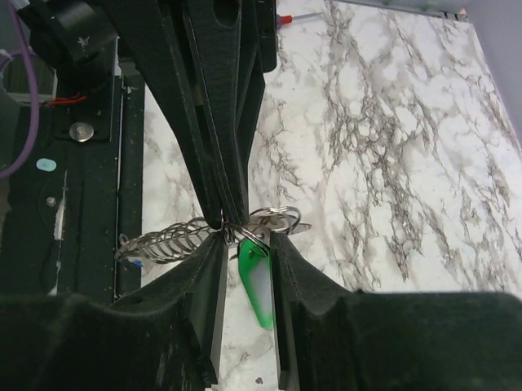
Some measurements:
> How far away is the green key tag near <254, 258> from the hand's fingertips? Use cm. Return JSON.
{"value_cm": 1}
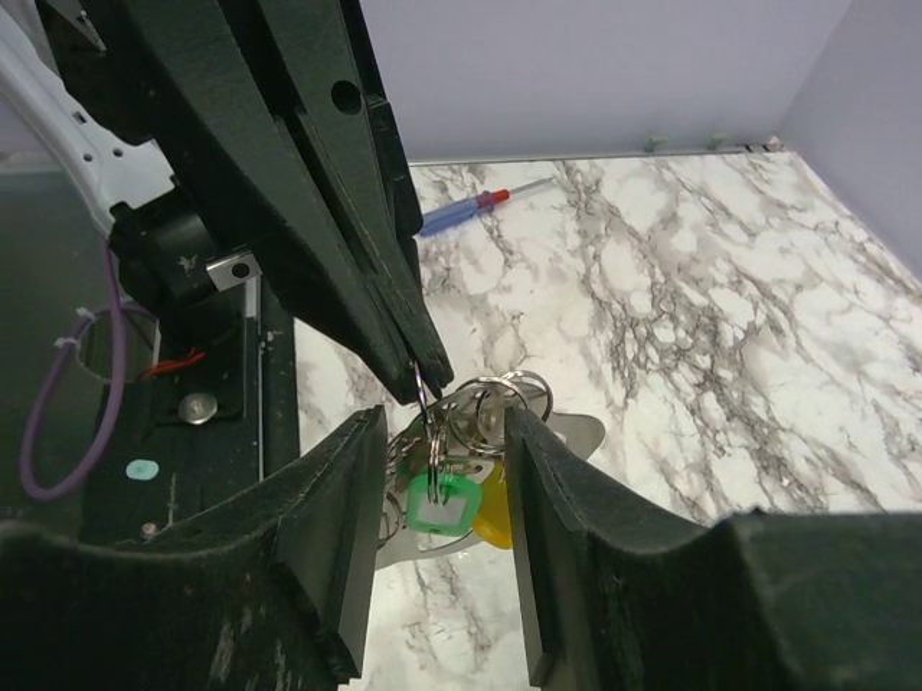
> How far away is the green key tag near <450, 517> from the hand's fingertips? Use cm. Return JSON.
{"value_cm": 3}
